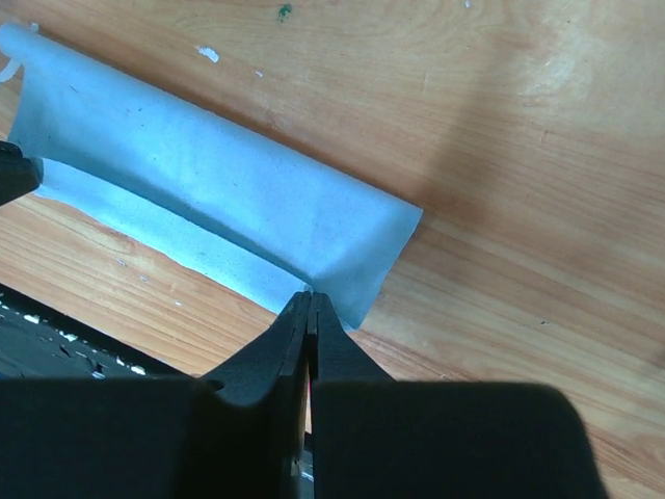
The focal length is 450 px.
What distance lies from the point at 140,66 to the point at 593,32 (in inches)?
4.78

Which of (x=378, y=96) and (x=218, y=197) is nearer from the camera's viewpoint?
(x=378, y=96)

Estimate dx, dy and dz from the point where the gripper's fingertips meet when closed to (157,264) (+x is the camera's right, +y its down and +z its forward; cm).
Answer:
(-6.1, -1.3, 2.3)

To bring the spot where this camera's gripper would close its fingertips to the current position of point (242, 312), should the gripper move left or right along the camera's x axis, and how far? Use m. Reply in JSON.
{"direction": "left", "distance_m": 0.028}

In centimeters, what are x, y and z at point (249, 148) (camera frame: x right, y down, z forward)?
(-2.5, -3.1, 13.4)

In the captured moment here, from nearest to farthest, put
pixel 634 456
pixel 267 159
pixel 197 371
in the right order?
1. pixel 267 159
2. pixel 634 456
3. pixel 197 371

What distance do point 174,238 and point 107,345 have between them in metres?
0.09

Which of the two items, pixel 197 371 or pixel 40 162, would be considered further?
pixel 197 371

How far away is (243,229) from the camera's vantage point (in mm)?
149

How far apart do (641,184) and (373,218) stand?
0.07 m

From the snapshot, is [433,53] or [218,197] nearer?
[433,53]

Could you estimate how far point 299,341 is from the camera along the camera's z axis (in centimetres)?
9.9

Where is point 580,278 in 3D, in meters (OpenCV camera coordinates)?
(0.072, 0.008, 0.129)

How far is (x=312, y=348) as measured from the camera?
98 millimetres

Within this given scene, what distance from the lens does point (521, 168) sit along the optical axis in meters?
0.12

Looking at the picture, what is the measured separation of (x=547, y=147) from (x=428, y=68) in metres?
0.04

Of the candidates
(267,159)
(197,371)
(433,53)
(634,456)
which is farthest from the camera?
(197,371)

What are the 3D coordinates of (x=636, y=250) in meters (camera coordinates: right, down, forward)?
(0.083, 0.000, 0.121)

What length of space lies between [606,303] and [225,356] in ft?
0.46

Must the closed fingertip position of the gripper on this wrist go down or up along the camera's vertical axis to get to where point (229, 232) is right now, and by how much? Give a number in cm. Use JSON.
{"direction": "up", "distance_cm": 2.4}

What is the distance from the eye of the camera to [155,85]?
0.14m

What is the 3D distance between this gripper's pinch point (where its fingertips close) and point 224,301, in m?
0.04

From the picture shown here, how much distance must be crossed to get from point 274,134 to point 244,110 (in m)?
0.01

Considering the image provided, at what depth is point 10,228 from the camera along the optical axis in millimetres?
184

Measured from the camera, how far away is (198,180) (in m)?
0.14

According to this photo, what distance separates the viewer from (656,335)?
132 mm

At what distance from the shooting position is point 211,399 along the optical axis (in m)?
0.04
